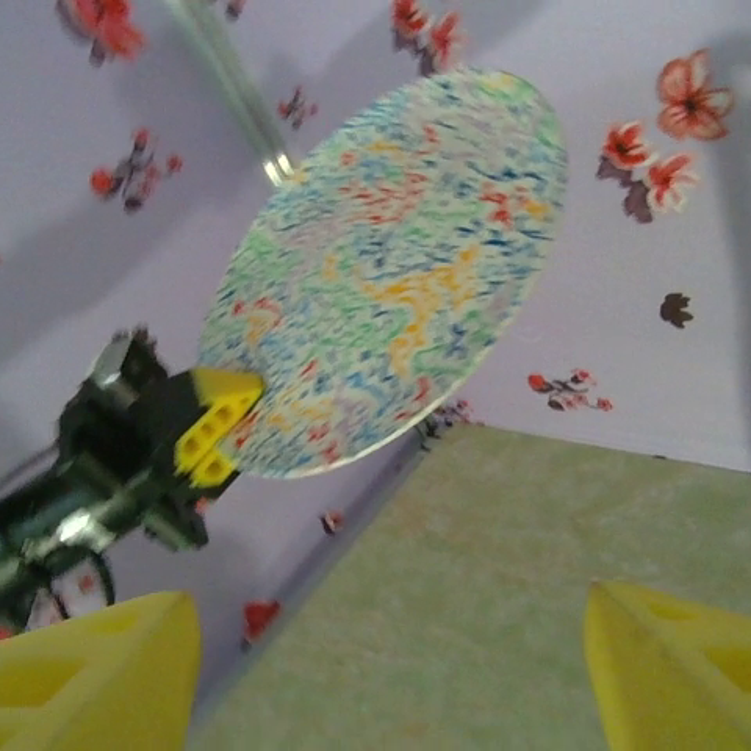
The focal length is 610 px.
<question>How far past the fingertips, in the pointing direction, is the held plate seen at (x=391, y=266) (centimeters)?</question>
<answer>approximately 24.3 cm</answer>
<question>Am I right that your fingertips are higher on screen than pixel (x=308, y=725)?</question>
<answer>yes</answer>
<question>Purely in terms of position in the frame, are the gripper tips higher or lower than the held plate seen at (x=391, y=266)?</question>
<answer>lower</answer>
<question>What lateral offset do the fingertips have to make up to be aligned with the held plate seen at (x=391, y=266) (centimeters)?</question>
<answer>right by 0.4 cm</answer>
